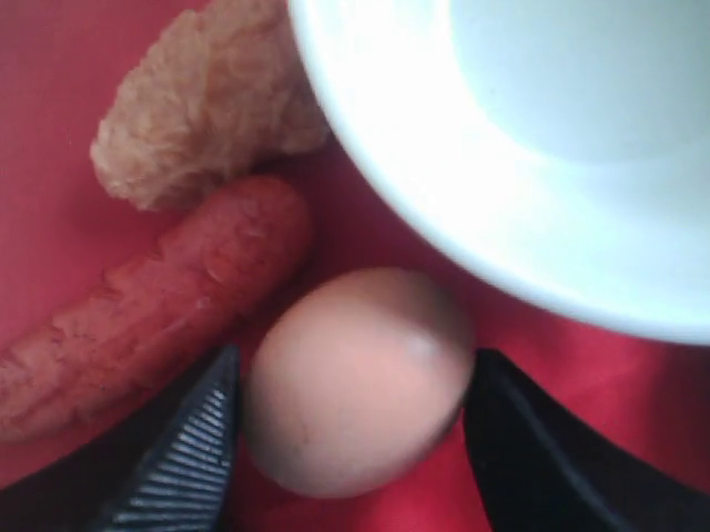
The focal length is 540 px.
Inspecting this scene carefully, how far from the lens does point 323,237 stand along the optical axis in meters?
0.139

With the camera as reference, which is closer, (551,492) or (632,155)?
(551,492)

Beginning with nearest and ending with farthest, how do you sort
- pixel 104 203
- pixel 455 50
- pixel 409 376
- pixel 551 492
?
1. pixel 551 492
2. pixel 409 376
3. pixel 455 50
4. pixel 104 203

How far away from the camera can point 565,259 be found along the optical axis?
0.293 feet

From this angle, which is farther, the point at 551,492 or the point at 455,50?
the point at 455,50

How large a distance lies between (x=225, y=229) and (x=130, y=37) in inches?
2.59

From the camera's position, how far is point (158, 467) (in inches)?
2.89

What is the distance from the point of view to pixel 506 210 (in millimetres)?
99

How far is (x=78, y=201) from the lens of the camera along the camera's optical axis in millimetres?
149

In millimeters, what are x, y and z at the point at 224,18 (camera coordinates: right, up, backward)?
(-28, 48, -119)

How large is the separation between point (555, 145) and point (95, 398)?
0.119 meters

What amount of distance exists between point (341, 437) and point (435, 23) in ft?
0.295

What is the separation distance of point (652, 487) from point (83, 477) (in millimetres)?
71

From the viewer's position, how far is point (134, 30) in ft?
0.471

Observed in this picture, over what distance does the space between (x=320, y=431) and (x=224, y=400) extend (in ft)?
0.064

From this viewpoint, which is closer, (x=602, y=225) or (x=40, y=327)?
(x=602, y=225)

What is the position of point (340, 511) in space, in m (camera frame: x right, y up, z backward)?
(-0.003, -0.070, -0.142)

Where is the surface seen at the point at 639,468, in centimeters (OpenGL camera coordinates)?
(3.9, -3.1, -7.4)

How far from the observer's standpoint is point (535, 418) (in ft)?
0.287

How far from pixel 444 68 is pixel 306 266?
58mm

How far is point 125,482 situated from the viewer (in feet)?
0.222

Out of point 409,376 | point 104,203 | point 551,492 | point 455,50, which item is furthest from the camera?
point 104,203

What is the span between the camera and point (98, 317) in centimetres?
12.4
